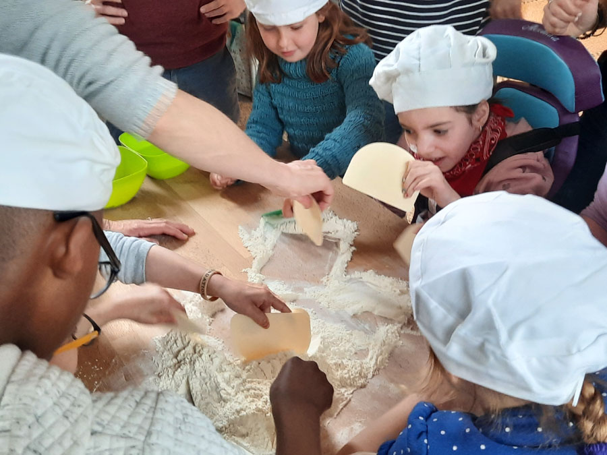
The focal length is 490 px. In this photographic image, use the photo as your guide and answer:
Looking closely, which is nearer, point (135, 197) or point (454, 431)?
point (454, 431)

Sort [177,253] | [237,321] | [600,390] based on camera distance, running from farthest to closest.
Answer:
[177,253] → [237,321] → [600,390]

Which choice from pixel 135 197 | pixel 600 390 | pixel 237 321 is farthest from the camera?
pixel 135 197

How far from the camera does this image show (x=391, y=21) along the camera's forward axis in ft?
4.75

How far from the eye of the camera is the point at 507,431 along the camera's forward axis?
571 millimetres

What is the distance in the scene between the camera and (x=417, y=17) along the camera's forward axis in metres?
1.41

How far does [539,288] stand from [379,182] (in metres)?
0.55

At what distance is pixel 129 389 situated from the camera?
51 cm

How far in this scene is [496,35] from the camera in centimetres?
115

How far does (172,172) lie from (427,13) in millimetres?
846

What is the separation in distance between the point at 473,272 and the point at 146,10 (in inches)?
48.5

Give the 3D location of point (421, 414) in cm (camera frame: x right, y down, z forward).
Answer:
(15, 24, 64)

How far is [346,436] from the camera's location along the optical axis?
773 millimetres

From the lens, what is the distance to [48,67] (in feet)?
2.25

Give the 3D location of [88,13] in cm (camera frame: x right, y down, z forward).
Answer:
(-31, -31, 70)

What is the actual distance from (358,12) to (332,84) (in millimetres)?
273

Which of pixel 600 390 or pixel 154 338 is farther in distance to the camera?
pixel 154 338

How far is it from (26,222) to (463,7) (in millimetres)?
1314

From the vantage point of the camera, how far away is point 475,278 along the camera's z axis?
1.76 ft

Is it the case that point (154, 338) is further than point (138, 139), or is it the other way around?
point (138, 139)

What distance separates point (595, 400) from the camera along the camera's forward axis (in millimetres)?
552

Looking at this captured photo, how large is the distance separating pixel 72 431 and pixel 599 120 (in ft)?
3.96

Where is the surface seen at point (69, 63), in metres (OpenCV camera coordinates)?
(-0.33, -0.23, 0.69)
